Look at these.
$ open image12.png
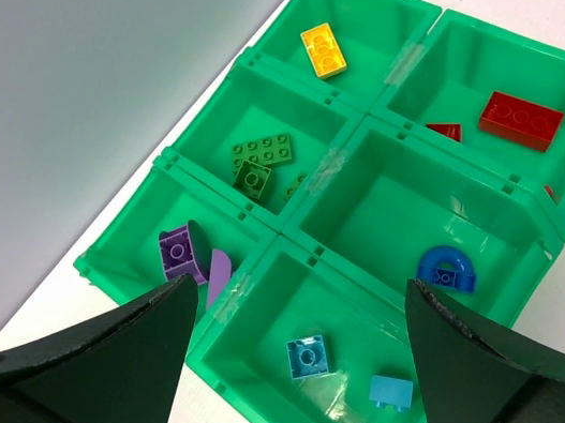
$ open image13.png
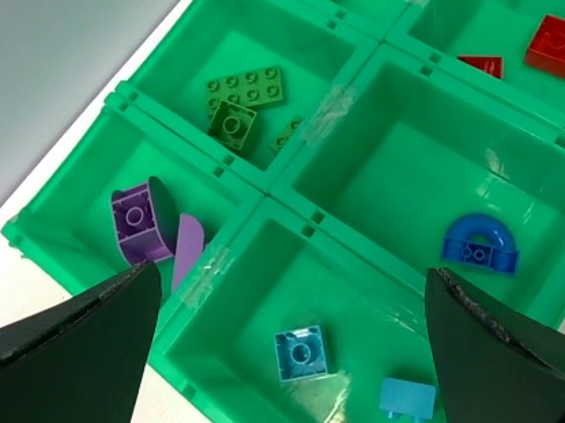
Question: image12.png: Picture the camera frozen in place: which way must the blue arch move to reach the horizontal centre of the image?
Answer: left

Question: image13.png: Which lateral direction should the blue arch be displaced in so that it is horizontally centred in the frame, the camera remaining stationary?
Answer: left

